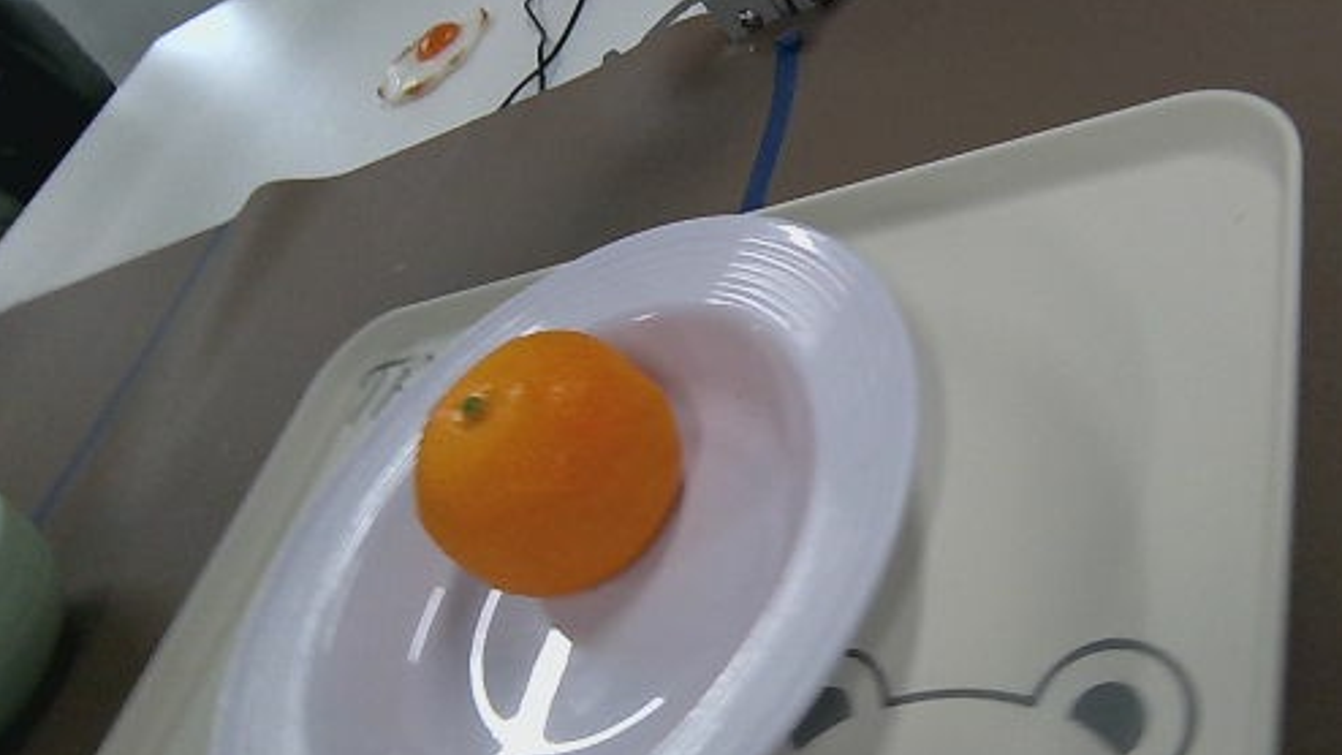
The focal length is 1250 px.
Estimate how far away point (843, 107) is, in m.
0.444
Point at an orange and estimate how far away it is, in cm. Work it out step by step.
Position in the image: (552, 446)
Edge pixels: (456, 562), (644, 373)
Apparent size = √((644 - 456)² + (562 - 373)²) = 267 px
True size ≈ 7.3 cm
Distance = focal length · true size / apparent size = 1250 · 7.3 / 267 = 34.2 cm
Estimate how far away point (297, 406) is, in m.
0.523
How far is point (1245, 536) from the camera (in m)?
0.262
